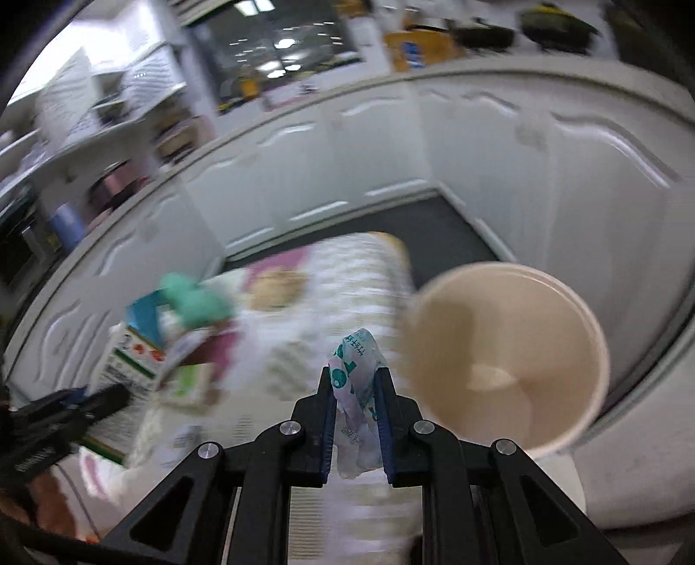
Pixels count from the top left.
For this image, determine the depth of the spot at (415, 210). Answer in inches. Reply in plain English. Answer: From where the picture was taken, the spot at (415, 210) is about 54.0 inches away.
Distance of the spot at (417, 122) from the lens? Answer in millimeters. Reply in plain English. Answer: The spot at (417, 122) appears at a camera distance of 1106 millimeters.
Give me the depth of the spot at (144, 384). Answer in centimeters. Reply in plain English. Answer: Looking through the camera, the spot at (144, 384) is about 25.5 centimeters away.
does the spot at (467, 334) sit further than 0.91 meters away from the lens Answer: No
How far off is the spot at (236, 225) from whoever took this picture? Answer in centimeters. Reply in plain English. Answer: The estimated depth of the spot at (236, 225) from the camera is 146.1 centimeters.
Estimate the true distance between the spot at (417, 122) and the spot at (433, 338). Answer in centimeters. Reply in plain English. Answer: The segment joining the spot at (417, 122) and the spot at (433, 338) has a length of 126.0 centimeters.
